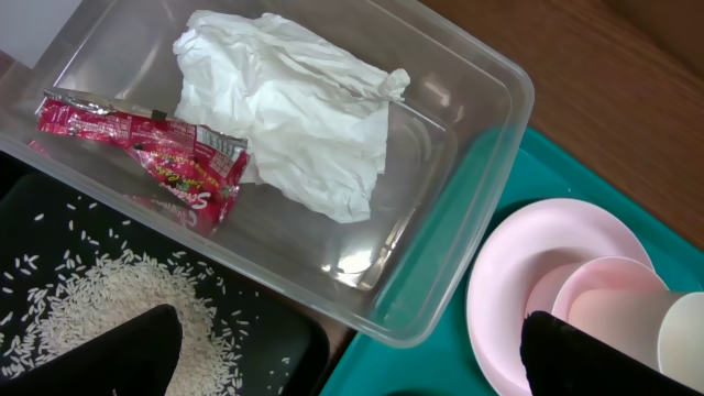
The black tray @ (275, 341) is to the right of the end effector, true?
no
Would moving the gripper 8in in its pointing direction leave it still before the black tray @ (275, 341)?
no
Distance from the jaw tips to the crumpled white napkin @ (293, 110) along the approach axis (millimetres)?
204mm
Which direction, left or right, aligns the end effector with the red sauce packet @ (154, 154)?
left
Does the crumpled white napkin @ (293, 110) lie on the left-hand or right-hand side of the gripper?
left
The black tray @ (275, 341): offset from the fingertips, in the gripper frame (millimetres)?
left by 60mm, down by 149mm, forward by 130mm
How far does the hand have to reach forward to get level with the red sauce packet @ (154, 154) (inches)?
6.9in
